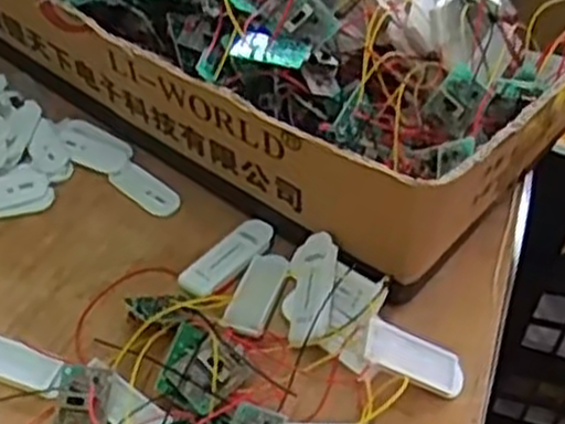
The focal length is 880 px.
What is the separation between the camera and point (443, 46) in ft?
1.642

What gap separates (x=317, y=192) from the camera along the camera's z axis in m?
0.423

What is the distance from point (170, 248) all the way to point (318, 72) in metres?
0.120

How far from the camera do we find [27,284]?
1.454ft

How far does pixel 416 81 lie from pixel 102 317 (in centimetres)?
22.0

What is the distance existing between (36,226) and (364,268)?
0.179 metres

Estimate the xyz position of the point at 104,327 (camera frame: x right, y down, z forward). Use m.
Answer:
(-0.087, 0.057, 0.425)

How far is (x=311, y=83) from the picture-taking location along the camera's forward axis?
45.4cm

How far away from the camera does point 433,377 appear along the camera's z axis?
0.402m

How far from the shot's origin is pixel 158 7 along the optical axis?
1.592 feet

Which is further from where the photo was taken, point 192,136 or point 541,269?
point 541,269

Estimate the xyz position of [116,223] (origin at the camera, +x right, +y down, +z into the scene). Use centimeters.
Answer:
(-9.0, 0.6, 47.3)

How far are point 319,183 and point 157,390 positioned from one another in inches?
4.80

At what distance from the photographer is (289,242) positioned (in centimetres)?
46.6

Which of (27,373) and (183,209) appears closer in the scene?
(27,373)

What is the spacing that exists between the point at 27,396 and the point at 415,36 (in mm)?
281

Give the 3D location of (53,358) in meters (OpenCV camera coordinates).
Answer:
(-0.109, 0.069, 0.408)

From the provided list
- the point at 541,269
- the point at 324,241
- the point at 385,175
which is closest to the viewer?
the point at 385,175

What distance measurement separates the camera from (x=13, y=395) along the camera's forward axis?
398mm

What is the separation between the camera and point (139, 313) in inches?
16.50

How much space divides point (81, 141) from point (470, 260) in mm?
231

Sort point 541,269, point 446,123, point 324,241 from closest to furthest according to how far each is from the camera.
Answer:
point 324,241 → point 446,123 → point 541,269

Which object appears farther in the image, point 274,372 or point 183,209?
point 183,209
